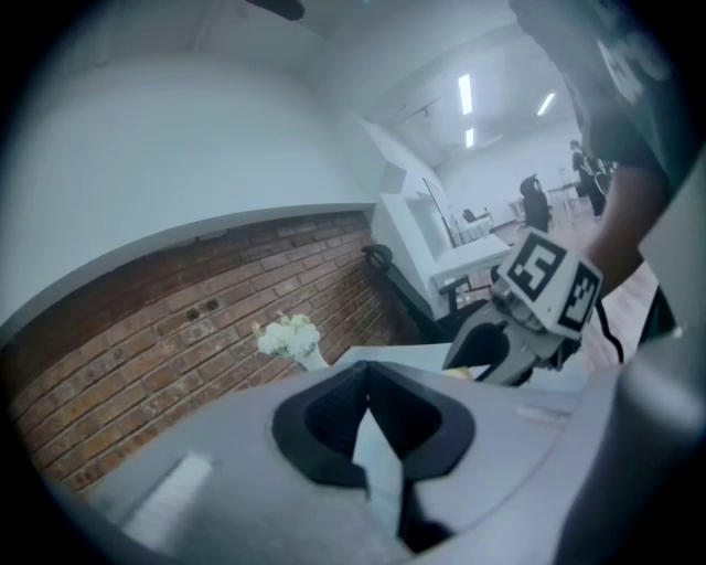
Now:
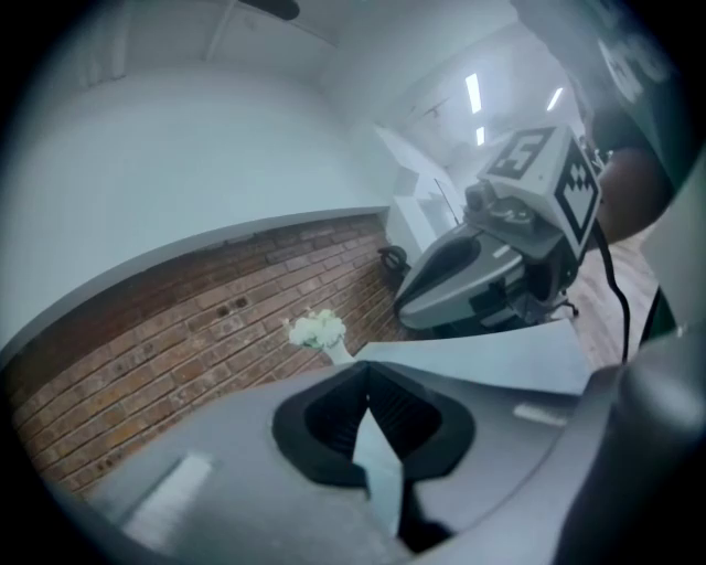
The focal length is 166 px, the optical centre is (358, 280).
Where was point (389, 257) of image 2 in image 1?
[374, 256]
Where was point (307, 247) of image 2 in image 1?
[285, 245]
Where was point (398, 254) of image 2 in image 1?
[383, 253]
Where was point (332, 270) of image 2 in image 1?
[312, 270]
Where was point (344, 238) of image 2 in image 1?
[327, 236]
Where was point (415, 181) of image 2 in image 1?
[402, 179]
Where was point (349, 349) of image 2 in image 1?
[328, 355]
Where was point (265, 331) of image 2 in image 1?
[238, 336]
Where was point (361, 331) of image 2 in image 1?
[344, 334]
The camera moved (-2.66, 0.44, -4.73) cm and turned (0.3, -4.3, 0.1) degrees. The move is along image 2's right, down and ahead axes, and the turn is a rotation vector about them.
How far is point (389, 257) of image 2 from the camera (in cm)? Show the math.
Same point in image 1: (374, 256)
Lens distortion: small
With the camera's turn undone = (374, 256) rotated by (-0.3, 4.3, -0.1) degrees = (387, 257)
Shift in x = 387 - 389 = -2 px, too small to triangulate
Depth ~ 97.5 cm
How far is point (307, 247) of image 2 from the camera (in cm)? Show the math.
Same point in image 1: (285, 245)
Lens distortion: small
With the camera's turn undone = (285, 245) rotated by (-0.3, 4.3, -0.1) degrees = (299, 247)
Shift in x = 299 - 307 = -8 px, too small to triangulate
Depth ~ 76.4 cm
